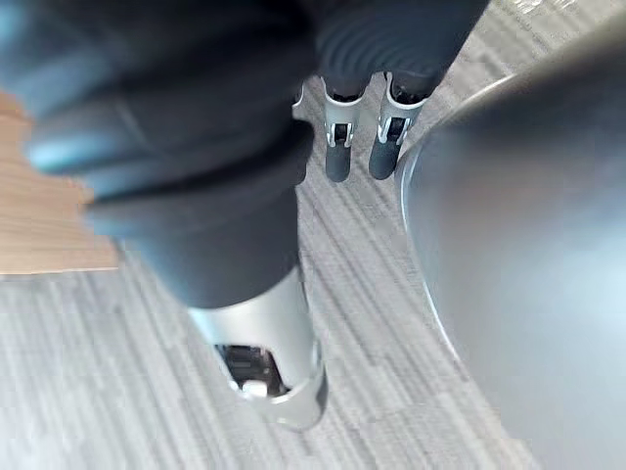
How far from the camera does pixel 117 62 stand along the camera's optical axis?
3.7 cm

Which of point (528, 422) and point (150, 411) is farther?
point (150, 411)

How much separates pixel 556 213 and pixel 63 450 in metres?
1.584

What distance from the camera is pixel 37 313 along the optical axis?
1.149m

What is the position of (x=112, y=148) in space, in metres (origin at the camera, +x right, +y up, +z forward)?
(-0.027, 0.014, 0.042)

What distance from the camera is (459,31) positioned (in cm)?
6.7

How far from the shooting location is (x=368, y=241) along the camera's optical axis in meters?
0.594

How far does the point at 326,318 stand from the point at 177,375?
0.484 metres

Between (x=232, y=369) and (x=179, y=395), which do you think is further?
(x=179, y=395)

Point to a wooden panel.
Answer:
(38, 215)

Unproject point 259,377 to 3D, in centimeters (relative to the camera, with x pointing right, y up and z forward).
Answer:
(-1.1, -3.4, 7.6)

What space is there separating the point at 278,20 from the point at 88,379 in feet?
4.251

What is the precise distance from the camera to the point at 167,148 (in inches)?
1.67

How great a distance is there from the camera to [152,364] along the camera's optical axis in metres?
0.872

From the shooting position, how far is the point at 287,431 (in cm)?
67.2

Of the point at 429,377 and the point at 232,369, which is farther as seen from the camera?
the point at 429,377

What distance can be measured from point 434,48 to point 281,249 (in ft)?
0.184

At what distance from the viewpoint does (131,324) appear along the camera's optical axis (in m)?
0.909
